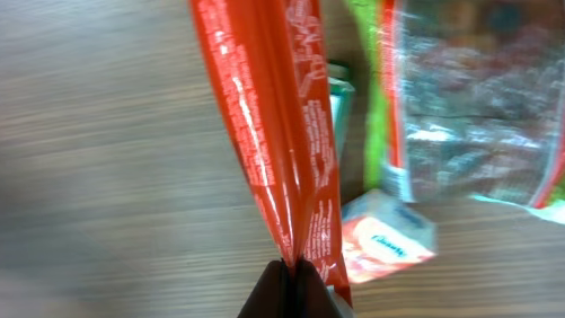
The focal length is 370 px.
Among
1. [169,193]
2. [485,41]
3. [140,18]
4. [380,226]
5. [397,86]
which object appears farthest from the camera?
[169,193]

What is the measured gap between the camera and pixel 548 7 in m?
0.140

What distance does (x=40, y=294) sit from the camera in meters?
0.354

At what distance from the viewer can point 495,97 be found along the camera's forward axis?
15.5 cm

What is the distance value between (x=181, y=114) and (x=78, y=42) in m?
0.070

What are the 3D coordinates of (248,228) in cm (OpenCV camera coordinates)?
(-2.6, 5.3, 28.4)

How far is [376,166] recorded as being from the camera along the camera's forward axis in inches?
9.38

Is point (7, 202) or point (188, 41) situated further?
point (7, 202)

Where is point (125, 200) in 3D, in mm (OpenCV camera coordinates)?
(-117, 31, 276)

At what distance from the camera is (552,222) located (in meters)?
0.258

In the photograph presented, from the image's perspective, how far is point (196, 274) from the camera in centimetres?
31.9

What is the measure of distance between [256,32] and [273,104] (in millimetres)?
14

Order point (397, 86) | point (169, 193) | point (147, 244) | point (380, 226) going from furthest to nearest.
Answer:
point (147, 244), point (169, 193), point (380, 226), point (397, 86)

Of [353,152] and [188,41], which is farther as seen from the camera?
[353,152]

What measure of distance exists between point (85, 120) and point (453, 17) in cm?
22.3

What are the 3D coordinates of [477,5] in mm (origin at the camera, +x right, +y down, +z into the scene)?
(84, -67, 152)

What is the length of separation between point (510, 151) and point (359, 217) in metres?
0.096

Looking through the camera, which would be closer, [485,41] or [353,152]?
[485,41]

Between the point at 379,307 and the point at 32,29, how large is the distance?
329 millimetres

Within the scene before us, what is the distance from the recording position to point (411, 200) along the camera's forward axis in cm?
22.4

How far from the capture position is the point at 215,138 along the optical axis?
0.240m

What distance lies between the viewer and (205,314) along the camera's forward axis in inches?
13.88

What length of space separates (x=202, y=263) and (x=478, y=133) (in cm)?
23.5
